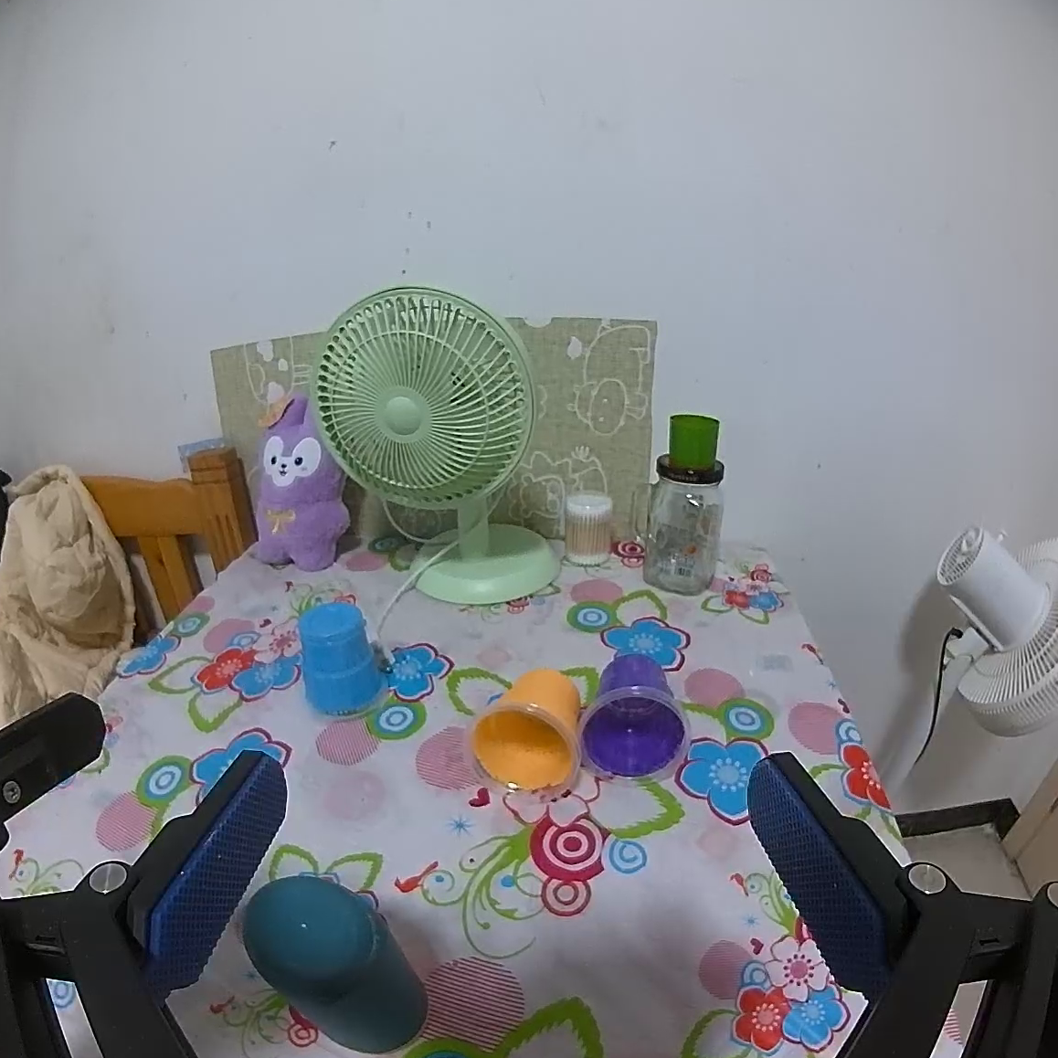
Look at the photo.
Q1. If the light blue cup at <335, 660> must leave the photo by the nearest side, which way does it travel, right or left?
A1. left

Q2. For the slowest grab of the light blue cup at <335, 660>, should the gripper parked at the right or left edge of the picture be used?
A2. right

